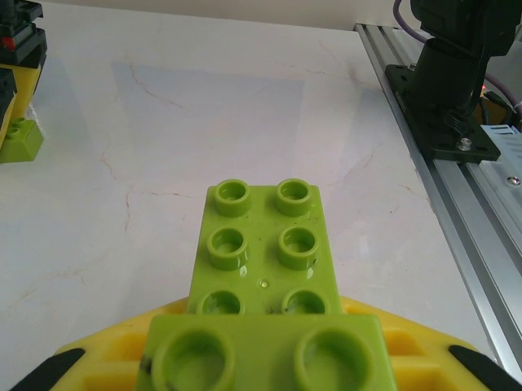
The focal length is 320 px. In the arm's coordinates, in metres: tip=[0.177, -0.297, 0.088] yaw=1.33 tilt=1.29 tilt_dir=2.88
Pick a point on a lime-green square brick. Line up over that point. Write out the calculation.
Lime-green square brick: pixel (263, 257)
Where the gripper would land: (266, 314)
Error right in the image ≈ -0.001 m
Error up in the image ≈ 0.002 m
Image right, in the arm's axes = (cos(yaw), sin(yaw)) = (cos(1.33), sin(1.33)) = (0.238, 0.971)
Image up, in the arm's axes = (-sin(yaw), cos(yaw)) = (-0.971, 0.238)
Move = error right · image right + error up · image up = -0.001 · (0.238, 0.971) + 0.002 · (-0.971, 0.238) = (-0.002, 0.000) m
Target = tip + move = (0.177, -0.297) + (-0.002, 0.000) = (0.175, -0.297) m
Distance to move = √((-0.002)² + 0.000²) = 0.002 m
Lined up already (within 0.02 m)? 0.002 < 0.02, so yes
